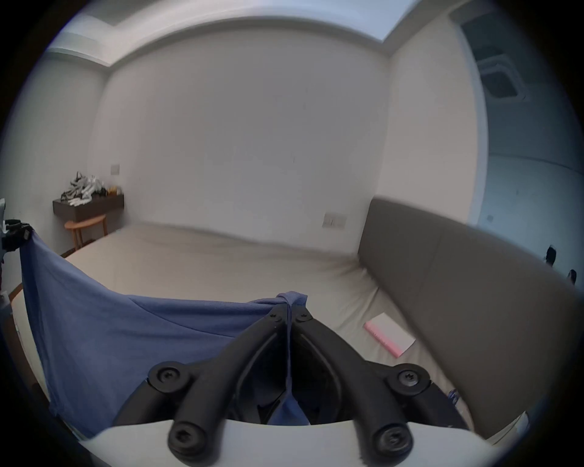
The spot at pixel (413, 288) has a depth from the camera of 658mm.
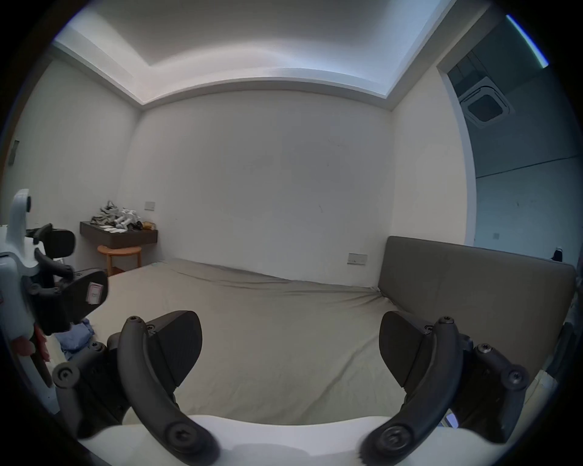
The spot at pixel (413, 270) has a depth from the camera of 949mm.
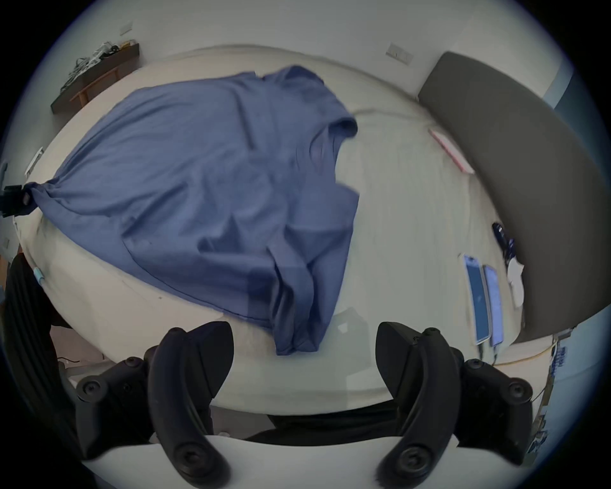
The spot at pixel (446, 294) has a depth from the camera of 200mm.
